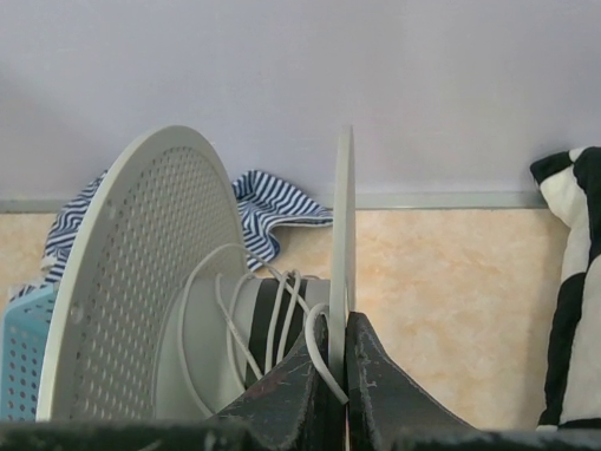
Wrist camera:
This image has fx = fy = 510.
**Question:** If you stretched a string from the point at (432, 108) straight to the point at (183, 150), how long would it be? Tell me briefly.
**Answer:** Just about 405 mm.

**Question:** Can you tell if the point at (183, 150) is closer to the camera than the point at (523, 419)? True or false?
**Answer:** true

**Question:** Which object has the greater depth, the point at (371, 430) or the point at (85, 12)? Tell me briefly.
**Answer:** The point at (85, 12) is more distant.

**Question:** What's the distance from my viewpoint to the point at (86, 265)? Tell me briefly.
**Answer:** About 137 mm.

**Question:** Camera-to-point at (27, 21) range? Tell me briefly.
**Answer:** Around 547 mm.

